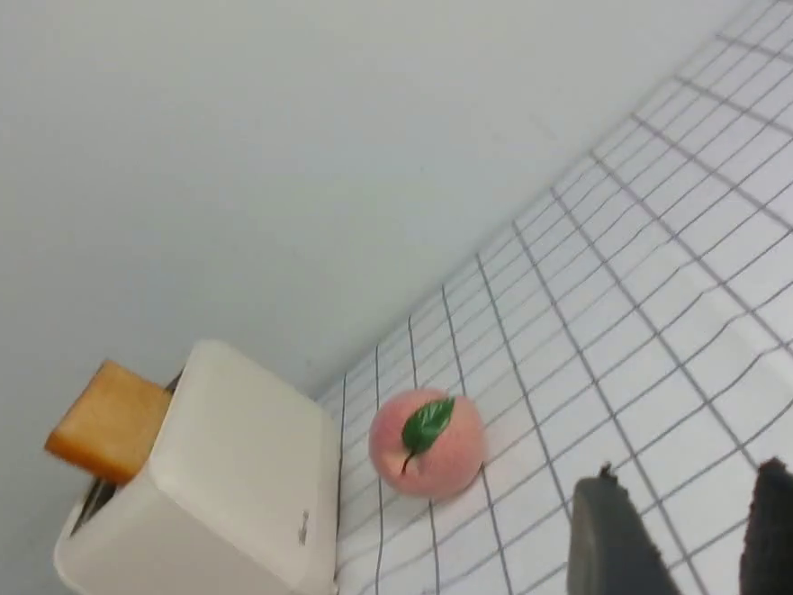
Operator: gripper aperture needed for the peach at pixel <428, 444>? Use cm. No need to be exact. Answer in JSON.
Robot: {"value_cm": 7}
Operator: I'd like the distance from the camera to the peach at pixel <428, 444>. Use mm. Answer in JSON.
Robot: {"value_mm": 490}
